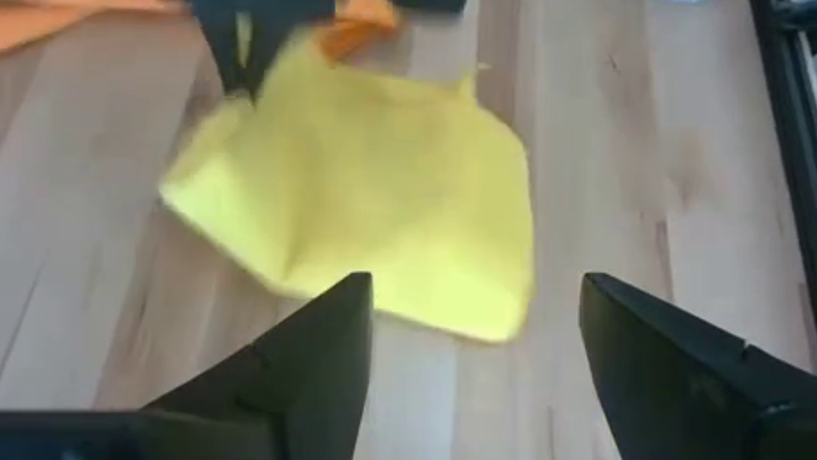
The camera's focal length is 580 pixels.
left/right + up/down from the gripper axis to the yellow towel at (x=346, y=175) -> Left: 5 centimeters, down: 5 centimeters
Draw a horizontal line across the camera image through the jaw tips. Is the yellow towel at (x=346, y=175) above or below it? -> Above
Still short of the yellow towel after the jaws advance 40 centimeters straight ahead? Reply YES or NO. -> NO
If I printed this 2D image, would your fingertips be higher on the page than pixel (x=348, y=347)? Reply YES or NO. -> YES
